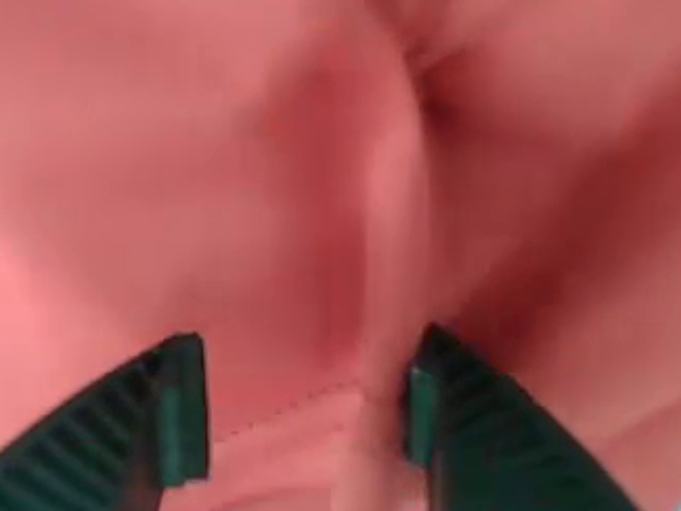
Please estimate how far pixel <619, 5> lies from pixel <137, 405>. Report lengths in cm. 8 cm
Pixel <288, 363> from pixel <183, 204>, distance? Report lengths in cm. 3 cm
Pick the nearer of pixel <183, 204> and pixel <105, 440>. Pixel <105, 440>
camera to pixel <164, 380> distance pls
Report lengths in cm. 12 cm
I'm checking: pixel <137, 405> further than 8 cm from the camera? Yes
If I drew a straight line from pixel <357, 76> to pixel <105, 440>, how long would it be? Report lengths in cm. 5 cm
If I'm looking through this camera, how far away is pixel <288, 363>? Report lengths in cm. 15 cm
